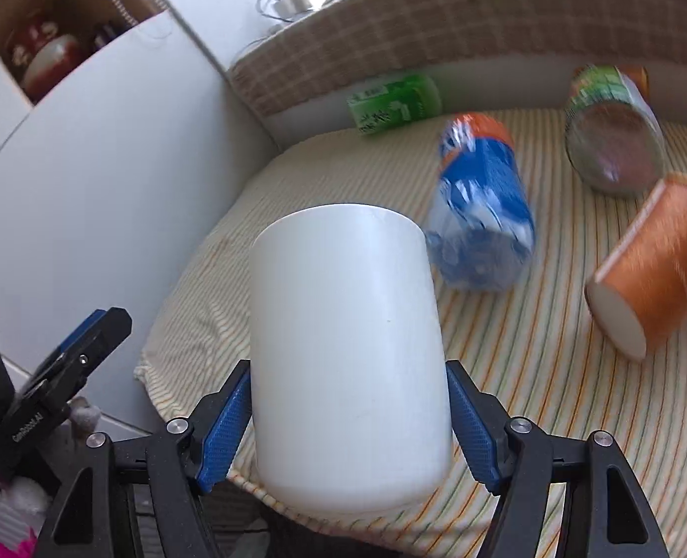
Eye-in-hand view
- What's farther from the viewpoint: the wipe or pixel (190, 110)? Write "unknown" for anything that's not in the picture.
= unknown
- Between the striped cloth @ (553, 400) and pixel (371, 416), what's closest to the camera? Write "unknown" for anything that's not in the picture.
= pixel (371, 416)
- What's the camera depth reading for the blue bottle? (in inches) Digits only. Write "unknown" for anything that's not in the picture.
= 5.6
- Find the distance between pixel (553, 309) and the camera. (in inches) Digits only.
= 5.9
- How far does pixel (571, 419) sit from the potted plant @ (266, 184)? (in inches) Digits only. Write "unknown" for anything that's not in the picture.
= unknown
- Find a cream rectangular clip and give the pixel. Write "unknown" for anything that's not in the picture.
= unknown
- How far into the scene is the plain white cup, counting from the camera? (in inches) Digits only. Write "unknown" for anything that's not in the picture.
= 3.2
